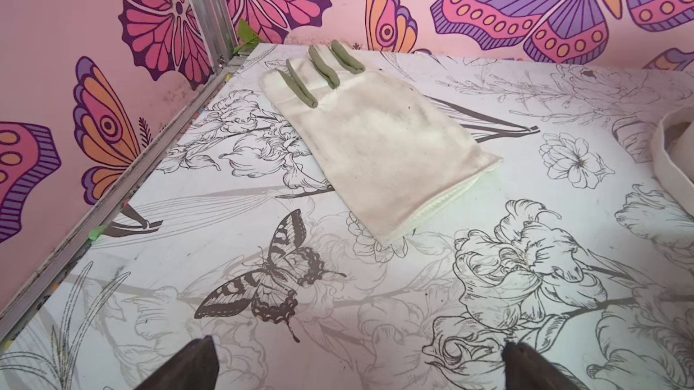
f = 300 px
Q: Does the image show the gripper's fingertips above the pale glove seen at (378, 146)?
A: No.
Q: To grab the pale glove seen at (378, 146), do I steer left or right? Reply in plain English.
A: With the gripper as reference, the pale glove seen at (378, 146) sits to the right.
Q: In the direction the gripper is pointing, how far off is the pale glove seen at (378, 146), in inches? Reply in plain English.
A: The gripper's remaining advance to be level with the pale glove seen at (378, 146) is 7.7 inches.
